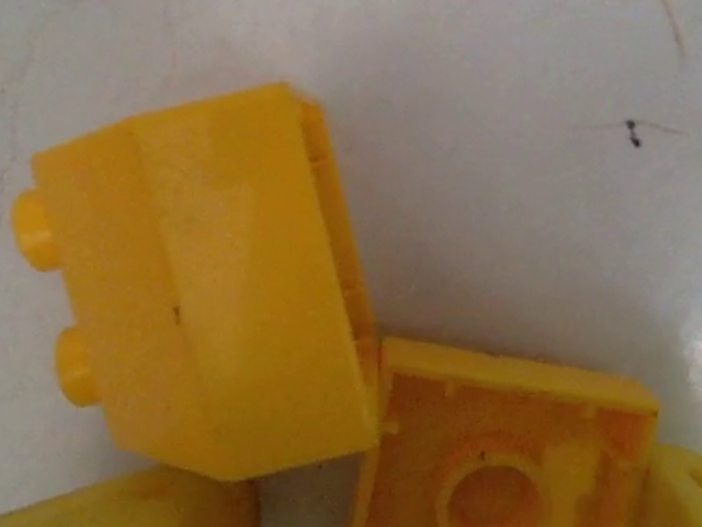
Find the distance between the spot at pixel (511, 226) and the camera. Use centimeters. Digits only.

8.9

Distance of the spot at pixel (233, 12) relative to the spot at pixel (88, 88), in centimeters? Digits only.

1.9

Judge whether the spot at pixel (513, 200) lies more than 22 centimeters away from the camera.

No.

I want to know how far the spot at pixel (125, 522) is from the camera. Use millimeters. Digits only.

76

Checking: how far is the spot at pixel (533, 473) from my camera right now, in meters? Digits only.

0.082

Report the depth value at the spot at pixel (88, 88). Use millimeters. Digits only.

88

